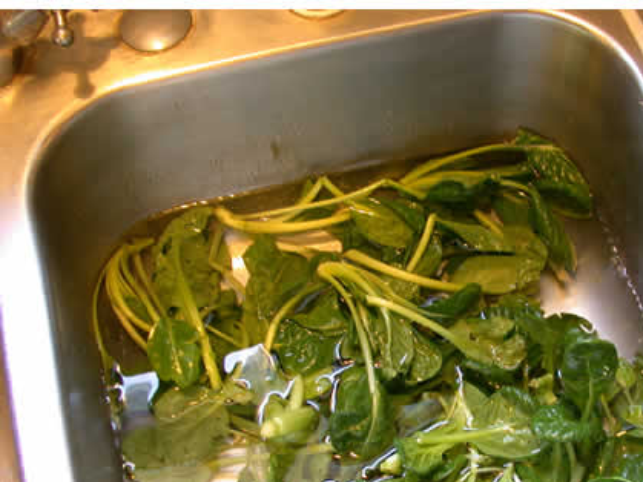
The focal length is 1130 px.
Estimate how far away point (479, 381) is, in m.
0.650
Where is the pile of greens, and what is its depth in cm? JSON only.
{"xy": [407, 435], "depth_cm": 64.0}
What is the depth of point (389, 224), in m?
0.678
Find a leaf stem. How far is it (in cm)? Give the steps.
Position in the image: (195, 318)
Opposite edges: (174, 237), (218, 389)
Size in pixels = sqrt((218 - 174)^2 + (389 - 237)^2) = 158 px
Actual size ≈ 9.1 cm
Distance from the camera = focal length * actual size / size in pixels = 1130 * 9.1 / 158 = 65.1 cm
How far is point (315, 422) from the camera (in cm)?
63.4
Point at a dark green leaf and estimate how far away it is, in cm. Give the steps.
Position in the image: (187, 261)
Opposite edges: (180, 309), (189, 209)
Size in pixels = sqrt((189 - 180)^2 + (309 - 209)^2) = 100 px
Actual size ≈ 5.9 cm
Distance from the camera = focal length * actual size / size in pixels = 1130 * 5.9 / 100 = 66.7 cm
